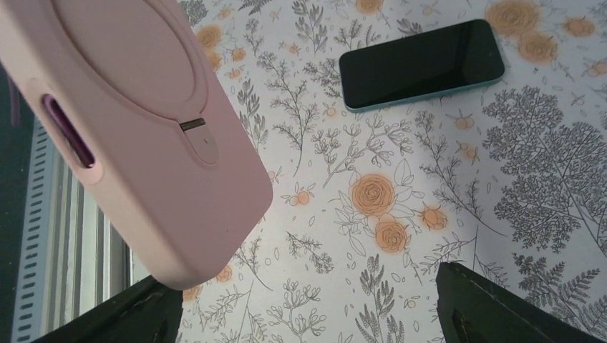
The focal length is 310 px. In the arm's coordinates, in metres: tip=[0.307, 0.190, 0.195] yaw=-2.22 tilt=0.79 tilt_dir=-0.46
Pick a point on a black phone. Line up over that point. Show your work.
Black phone: at (439, 62)
Spot straight below the gripper: (353, 281)
Error right in the image ≈ 0.091 m
Error up in the image ≈ 0.199 m
Image right, in the arm's axes = (cos(yaw), sin(yaw)) = (cos(-2.22), sin(-2.22)) = (-0.605, -0.797)
Image up, in the arm's axes = (-sin(yaw), cos(yaw)) = (0.797, -0.605)
Move = error right × image right + error up × image up = 0.091 × (-0.605, -0.797) + 0.199 × (0.797, -0.605) = (0.104, -0.193) m
Target = tip + move = (0.307, 0.190) + (0.104, -0.193) = (0.411, -0.003) m
Length of the move = √(0.104² + (-0.193)²) = 0.219 m
Lined up before the move (within 0.02 m)? 0.219 ≥ 0.02, so no
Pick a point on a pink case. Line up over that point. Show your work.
Pink case: at (108, 53)
Spot straight below the gripper: (353, 281)
Error right in the image ≈ -0.050 m
Error up in the image ≈ 0.060 m
Image right, in the arm's axes = (cos(yaw), sin(yaw)) = (cos(-2.22), sin(-2.22)) = (-0.605, -0.797)
Image up, in the arm's axes = (-sin(yaw), cos(yaw)) = (0.797, -0.605)
Move = error right × image right + error up × image up = -0.050 × (-0.605, -0.797) + 0.060 × (0.797, -0.605) = (0.078, 0.004) m
Target = tip + move = (0.307, 0.190) + (0.078, 0.004) = (0.385, 0.194) m
Length of the move = √(0.078² + 0.004²) = 0.078 m
Lined up before the move (within 0.02 m)? 0.078 ≥ 0.02, so no
